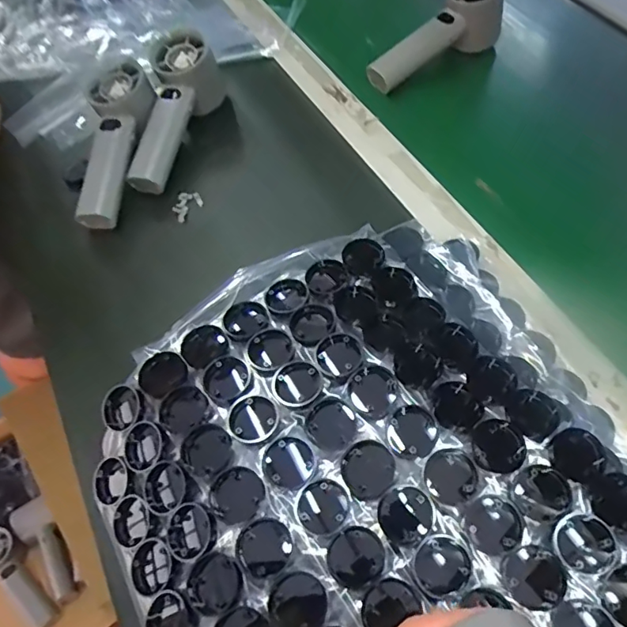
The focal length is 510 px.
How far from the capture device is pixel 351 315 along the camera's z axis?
33.6 cm

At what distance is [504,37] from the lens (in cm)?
55.9

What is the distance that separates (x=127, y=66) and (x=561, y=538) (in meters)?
0.52

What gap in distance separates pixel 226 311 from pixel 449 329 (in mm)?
149

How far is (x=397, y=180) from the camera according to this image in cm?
45.1

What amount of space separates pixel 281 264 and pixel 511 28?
0.41 meters

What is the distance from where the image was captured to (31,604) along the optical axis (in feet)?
2.31

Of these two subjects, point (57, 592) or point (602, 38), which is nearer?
point (602, 38)

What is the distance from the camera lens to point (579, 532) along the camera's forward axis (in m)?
0.26

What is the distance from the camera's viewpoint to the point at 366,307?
0.34m

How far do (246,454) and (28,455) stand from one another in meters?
0.74

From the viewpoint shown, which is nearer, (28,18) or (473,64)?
(473,64)

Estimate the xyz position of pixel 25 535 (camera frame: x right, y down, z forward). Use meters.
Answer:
(-0.405, 0.315, 0.740)

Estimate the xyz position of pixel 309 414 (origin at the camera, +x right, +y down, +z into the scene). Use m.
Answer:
(-0.002, 0.060, 0.303)

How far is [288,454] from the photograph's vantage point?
29.1cm

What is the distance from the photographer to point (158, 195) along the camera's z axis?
48.1cm

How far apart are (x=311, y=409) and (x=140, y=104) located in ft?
1.15

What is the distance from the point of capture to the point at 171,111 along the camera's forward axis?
499 mm

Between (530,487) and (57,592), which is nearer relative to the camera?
(530,487)

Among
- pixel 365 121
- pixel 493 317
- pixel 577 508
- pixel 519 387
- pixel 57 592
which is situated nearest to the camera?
pixel 577 508

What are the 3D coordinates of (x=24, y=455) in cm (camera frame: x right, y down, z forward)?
(-47.8, 23.6, 87.6)

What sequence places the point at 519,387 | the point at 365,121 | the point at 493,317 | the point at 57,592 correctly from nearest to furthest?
the point at 519,387
the point at 493,317
the point at 365,121
the point at 57,592

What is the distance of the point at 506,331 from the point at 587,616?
0.17 m
